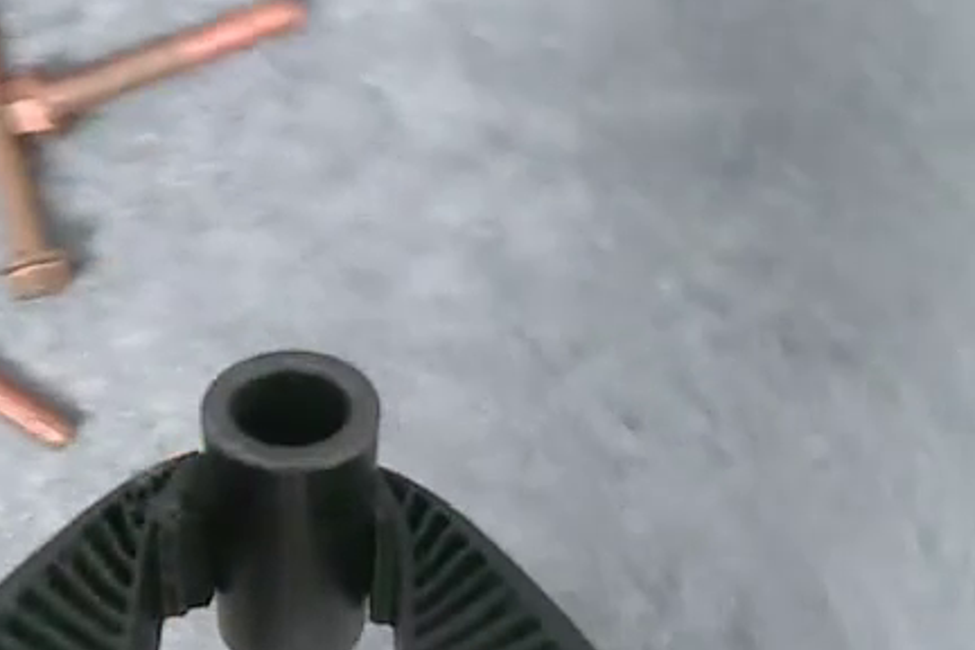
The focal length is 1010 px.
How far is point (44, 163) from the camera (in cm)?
26.6
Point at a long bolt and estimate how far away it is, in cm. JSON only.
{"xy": [41, 104], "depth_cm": 24.9}
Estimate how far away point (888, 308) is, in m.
0.26
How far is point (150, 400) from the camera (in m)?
0.27
